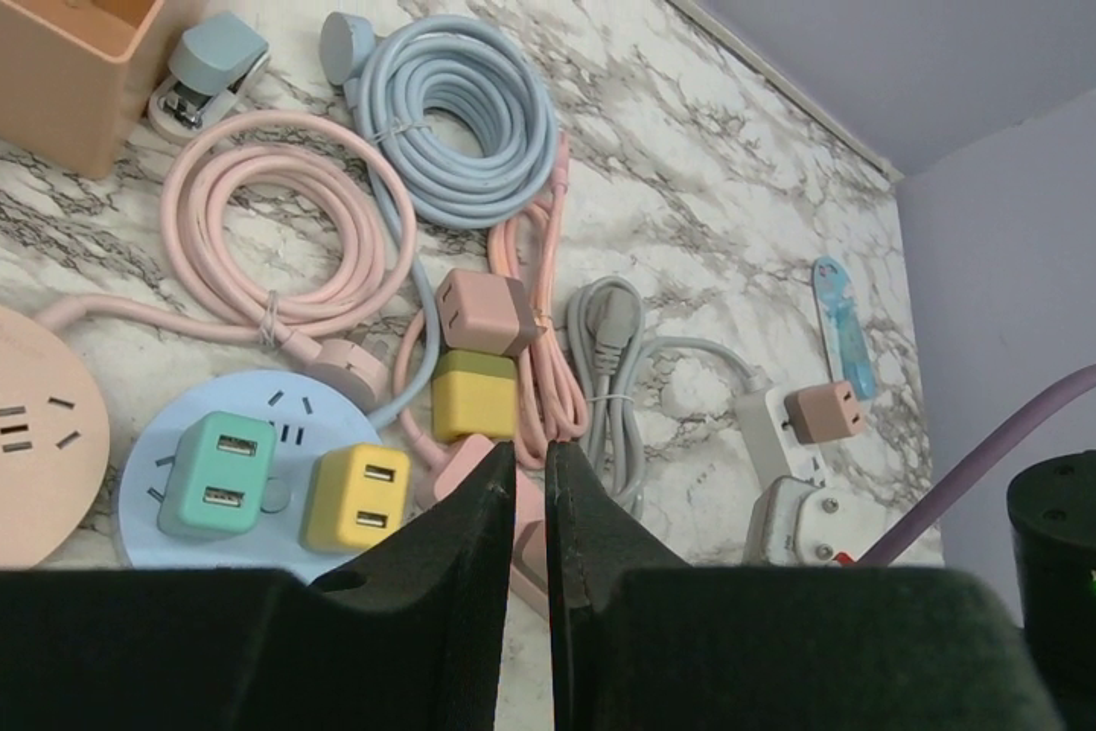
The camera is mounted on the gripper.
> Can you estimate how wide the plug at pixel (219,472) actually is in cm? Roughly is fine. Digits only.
3
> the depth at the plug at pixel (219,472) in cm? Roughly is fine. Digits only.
22
